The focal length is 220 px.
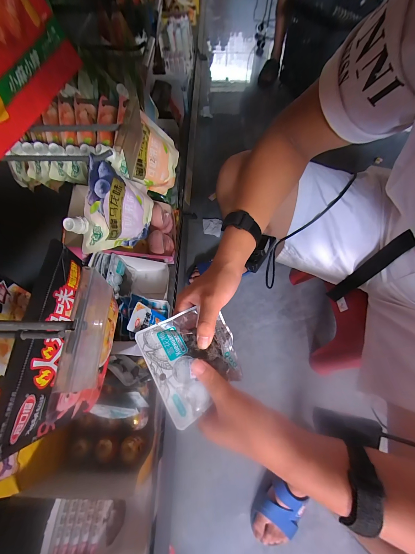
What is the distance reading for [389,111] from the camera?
0.230 metres

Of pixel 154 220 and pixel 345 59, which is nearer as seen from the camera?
pixel 345 59

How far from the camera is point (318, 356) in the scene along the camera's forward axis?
63.9 centimetres

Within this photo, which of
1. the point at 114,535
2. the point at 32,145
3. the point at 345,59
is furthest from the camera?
the point at 114,535

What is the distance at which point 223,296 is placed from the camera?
0.927ft

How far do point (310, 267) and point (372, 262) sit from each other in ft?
0.421

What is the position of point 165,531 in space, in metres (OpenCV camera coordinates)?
(-0.111, 0.676, 0.575)

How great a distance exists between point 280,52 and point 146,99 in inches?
46.91

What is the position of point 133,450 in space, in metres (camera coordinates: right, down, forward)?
(-0.153, 0.358, 0.448)

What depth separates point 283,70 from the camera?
1236mm

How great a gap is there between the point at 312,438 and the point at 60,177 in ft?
1.717

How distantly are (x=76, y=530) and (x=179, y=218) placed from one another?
0.791 m

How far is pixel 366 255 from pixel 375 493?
394mm

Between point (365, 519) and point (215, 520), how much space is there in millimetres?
632

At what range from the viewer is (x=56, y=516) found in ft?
1.318

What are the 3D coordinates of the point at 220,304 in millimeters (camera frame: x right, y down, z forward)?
(16, 35, 279)

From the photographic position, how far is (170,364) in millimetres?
261

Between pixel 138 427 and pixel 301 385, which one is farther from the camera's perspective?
pixel 301 385

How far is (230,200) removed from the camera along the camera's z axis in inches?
17.60

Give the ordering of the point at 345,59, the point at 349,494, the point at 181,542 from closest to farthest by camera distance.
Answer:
the point at 349,494 → the point at 345,59 → the point at 181,542

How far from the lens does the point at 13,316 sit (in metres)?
0.276

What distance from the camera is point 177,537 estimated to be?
0.575 meters

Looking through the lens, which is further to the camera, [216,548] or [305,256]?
[216,548]
